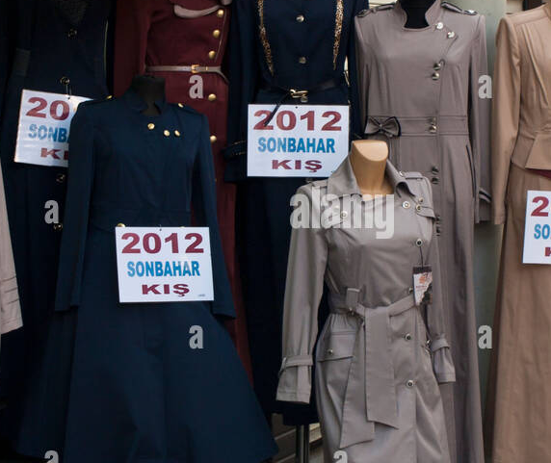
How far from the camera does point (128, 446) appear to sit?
5008 mm

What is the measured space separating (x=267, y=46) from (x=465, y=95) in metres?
0.76

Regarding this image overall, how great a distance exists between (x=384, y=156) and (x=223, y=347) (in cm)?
93

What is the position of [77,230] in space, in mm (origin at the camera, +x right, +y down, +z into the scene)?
(-678, -3, 5033)

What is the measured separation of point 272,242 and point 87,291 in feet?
2.53

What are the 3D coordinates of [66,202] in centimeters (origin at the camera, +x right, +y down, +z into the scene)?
(-72, -10, 510)

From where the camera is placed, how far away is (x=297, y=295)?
4803mm

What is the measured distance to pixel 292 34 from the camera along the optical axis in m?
5.37

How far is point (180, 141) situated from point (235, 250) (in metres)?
0.60

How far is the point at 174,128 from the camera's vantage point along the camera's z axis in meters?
5.17

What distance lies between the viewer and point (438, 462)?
4873mm

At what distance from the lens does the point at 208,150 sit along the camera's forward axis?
5.24 m

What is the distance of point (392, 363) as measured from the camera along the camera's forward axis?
4.77 m

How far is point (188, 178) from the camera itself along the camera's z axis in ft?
17.0

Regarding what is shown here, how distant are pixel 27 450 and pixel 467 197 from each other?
71.0 inches

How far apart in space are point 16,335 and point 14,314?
0.46m

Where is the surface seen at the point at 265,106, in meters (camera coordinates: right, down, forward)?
(-0.04, -0.46, 5.36)

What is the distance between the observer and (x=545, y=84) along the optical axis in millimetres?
5144
